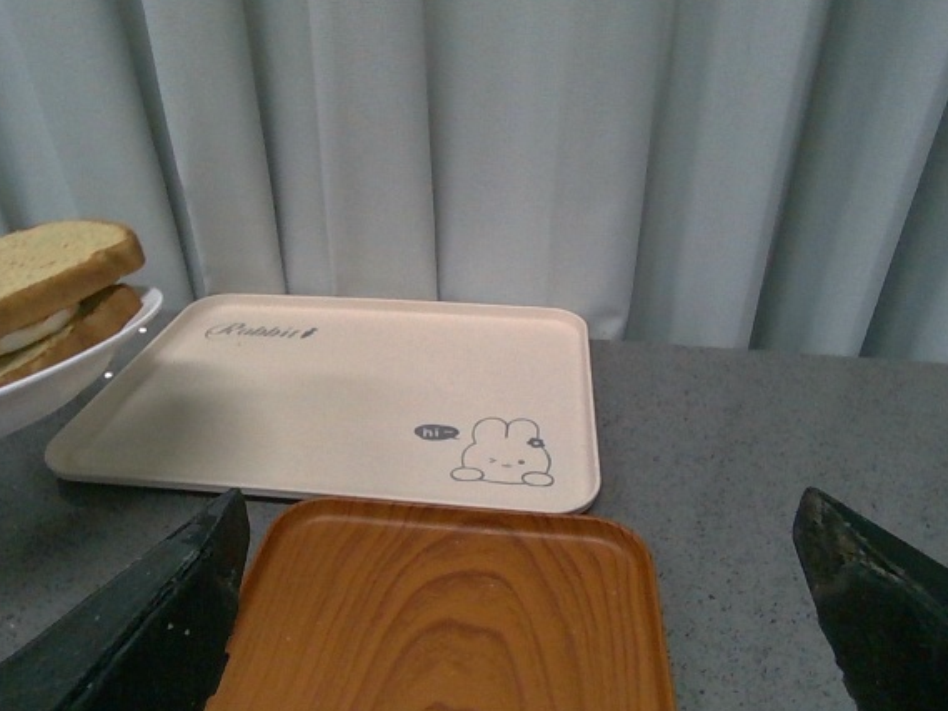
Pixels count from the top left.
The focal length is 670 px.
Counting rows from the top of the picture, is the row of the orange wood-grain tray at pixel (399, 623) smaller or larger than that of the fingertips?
Larger.
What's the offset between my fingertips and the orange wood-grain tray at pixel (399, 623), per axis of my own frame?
1.5 inches to the left, 9.0 inches down, 6.1 inches forward.
